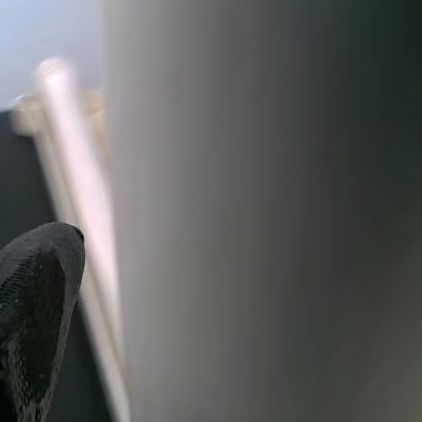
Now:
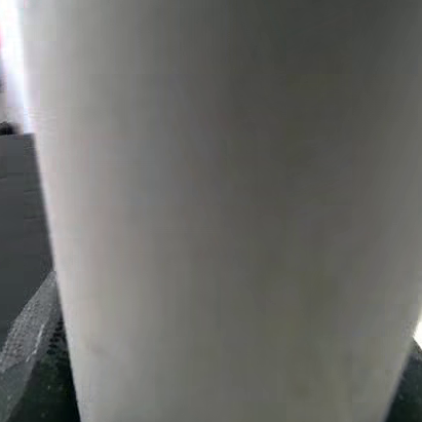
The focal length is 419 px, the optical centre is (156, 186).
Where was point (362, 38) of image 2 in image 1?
out of view
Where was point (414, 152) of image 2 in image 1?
out of view
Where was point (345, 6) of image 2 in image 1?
out of view
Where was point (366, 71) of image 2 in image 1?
out of view
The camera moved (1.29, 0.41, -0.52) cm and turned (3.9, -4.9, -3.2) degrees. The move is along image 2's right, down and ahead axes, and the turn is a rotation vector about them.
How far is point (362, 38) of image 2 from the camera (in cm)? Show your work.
Match in image 1: out of view, so can't triangulate
Depth ≈ 3.7 cm
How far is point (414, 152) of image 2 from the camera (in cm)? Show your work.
Match in image 1: out of view, so can't triangulate
Depth ≈ 4.3 cm
